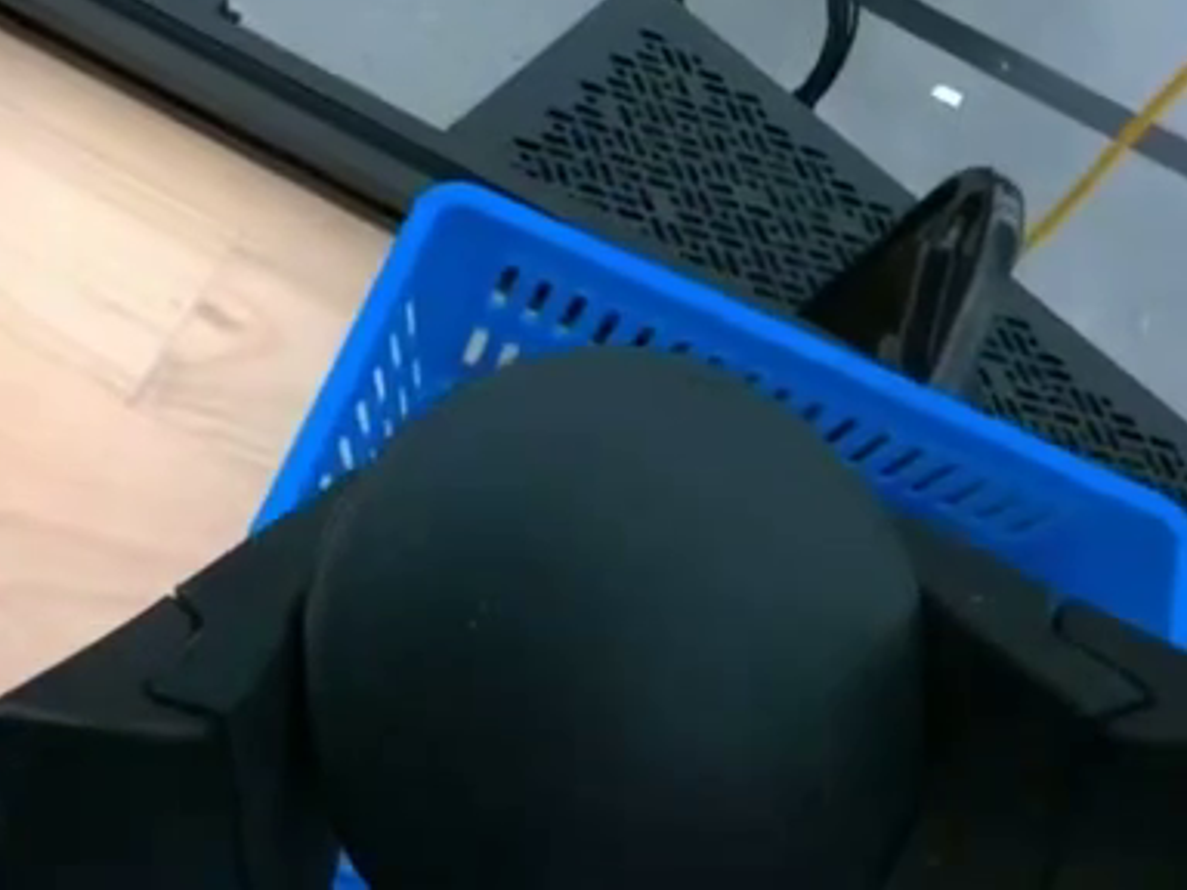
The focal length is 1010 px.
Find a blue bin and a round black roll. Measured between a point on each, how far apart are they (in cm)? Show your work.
Blue bin: pixel (499, 288), depth: about 19.3 cm
Round black roll: pixel (616, 662), depth: about 6.9 cm
Offset across the image: about 3.3 cm
Depth offset = 19.3 - 6.9 = 12.4 cm
Distance = sqrt(offset across the image^2 + depth offset^2) = sqrt(3.3^2 + 12.4^2) = 12.8 cm
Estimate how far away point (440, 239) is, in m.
0.180
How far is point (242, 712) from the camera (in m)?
0.062
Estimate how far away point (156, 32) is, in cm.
23.1
